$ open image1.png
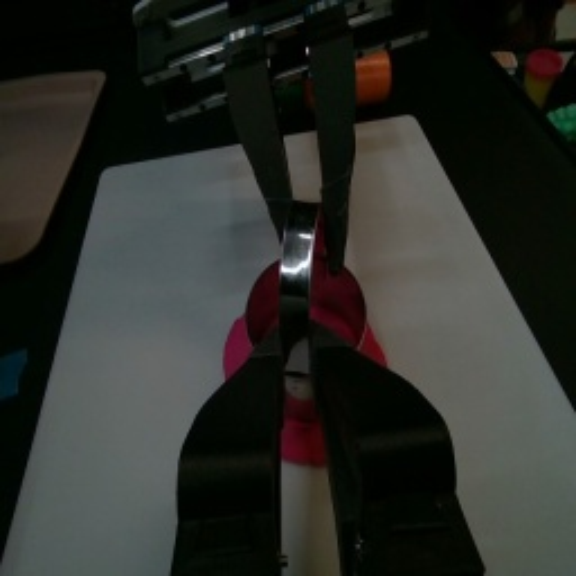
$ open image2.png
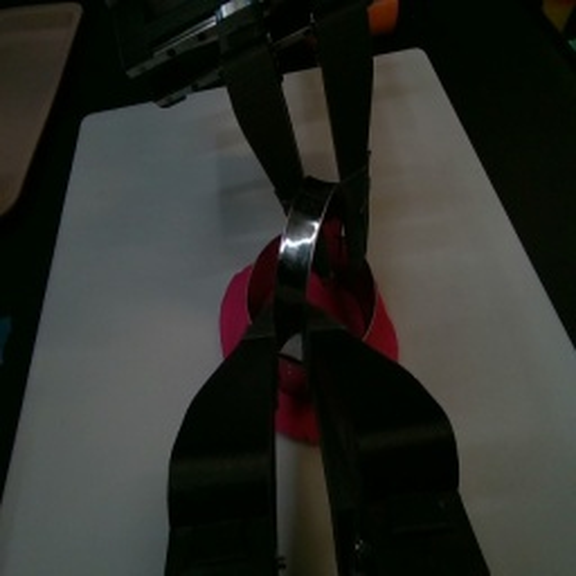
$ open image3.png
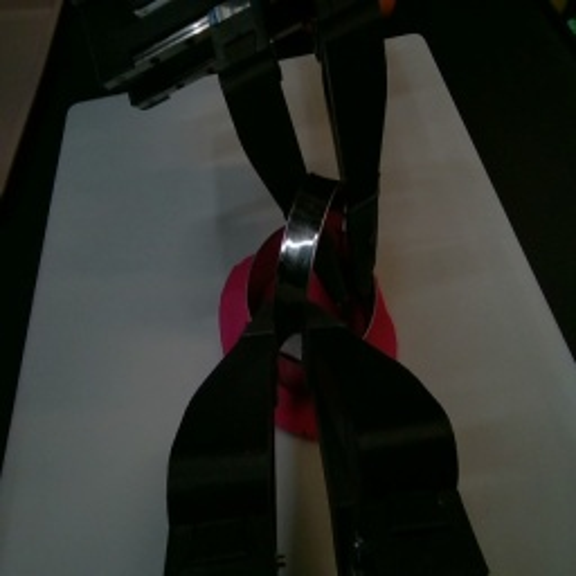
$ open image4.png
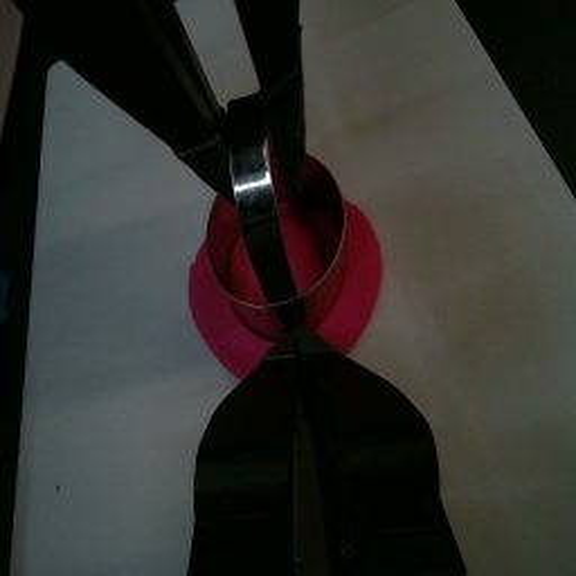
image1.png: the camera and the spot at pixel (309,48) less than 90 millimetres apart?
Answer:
no
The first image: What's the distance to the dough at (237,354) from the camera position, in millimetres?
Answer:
Looks like 182 millimetres.
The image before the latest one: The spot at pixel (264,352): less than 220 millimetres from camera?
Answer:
yes
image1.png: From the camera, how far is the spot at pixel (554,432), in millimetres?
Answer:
The camera is 160 millimetres from the spot at pixel (554,432).
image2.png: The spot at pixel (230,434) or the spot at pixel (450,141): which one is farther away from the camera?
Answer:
The spot at pixel (450,141) is farther.
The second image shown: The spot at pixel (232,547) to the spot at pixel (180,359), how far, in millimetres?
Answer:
Roughly 140 millimetres.
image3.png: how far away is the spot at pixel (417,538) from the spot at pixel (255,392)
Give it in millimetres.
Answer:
The distance is about 45 millimetres.
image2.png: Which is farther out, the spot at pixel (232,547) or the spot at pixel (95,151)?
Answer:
the spot at pixel (95,151)
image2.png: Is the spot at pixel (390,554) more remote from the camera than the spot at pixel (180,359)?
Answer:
no
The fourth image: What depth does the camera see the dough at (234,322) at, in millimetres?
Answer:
I'd estimate 147 millimetres.
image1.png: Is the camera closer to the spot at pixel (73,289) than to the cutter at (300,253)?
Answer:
no
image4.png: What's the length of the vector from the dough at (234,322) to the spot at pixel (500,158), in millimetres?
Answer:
Approximately 134 millimetres.
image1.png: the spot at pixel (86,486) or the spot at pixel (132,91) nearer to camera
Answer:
The nearer one is the spot at pixel (86,486).
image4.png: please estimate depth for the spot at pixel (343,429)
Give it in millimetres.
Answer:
Close to 77 millimetres.
